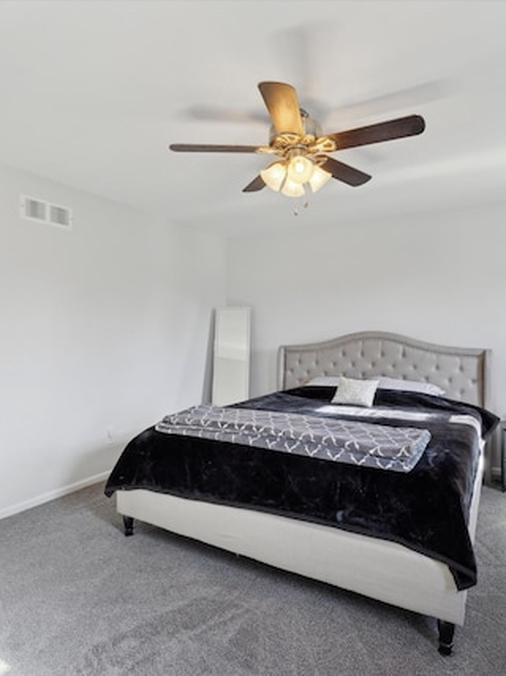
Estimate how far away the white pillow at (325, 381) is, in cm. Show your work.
Edge pixels: (309, 380), (340, 381)
Physical span ≈ 32.2 cm
Span in pixels = √((340 - 309)² + (381 - 380)²) = 31 px
Focal length ≈ 440 px
Distance = focal length · physical span / span in pixels = 440 · 32.2 / 31 = 457.0 cm
